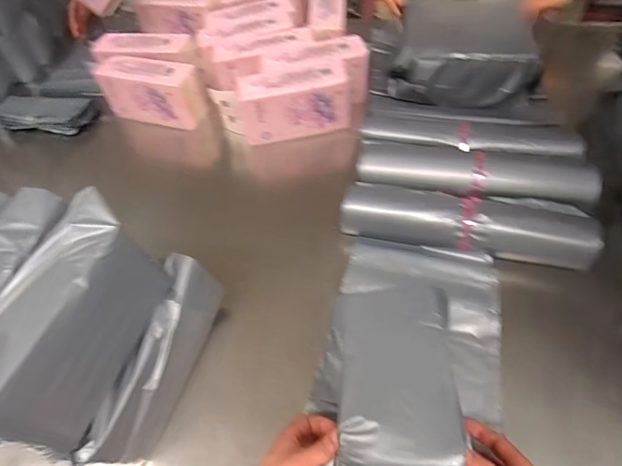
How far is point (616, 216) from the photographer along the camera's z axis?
2.463 ft

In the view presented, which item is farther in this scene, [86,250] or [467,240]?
[467,240]

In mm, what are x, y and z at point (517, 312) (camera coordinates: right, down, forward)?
(525, 204, 1008)

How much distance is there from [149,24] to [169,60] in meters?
0.388

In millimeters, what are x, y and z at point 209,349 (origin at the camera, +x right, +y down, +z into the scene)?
(-172, 196, 649)

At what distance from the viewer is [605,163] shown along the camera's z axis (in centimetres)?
80.0

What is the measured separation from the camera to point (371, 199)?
696 mm

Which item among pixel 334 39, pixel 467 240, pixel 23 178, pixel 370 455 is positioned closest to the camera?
pixel 370 455

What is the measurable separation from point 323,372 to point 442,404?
0.611 feet

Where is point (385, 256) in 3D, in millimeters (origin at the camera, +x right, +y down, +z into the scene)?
(128, 40, 679)

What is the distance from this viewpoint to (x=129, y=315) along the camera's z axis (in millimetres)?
477

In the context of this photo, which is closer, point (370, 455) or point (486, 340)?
point (370, 455)

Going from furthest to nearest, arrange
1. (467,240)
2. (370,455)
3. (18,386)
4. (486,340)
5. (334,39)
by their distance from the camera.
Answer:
1. (334,39)
2. (467,240)
3. (486,340)
4. (370,455)
5. (18,386)

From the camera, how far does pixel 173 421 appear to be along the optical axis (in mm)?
564

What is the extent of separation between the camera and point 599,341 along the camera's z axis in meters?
0.767

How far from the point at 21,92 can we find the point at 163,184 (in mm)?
587

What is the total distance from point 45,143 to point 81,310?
3.077 feet

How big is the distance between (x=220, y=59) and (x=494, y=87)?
63.6 cm

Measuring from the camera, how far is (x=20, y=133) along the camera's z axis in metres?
1.059

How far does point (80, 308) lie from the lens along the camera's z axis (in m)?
0.402

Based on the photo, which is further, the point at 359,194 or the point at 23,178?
the point at 23,178

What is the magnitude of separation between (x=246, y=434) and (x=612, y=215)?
2.524 feet

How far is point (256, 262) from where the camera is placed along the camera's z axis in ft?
2.597
